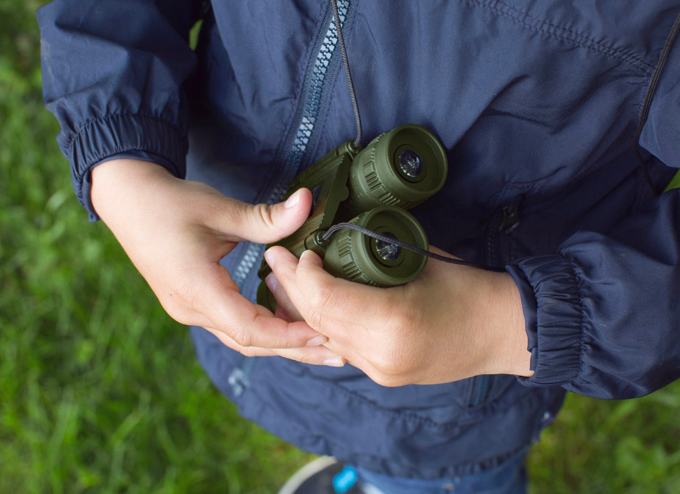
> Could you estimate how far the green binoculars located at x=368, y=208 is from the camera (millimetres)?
About 368 millimetres
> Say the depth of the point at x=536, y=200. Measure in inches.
About 15.3 inches
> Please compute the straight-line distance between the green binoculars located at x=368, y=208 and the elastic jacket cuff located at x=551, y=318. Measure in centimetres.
About 9.3 centimetres
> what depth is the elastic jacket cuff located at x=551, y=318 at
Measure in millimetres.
About 350 millimetres
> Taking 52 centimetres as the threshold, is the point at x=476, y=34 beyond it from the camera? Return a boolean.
False
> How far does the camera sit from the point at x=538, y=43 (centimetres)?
About 32.9 centimetres
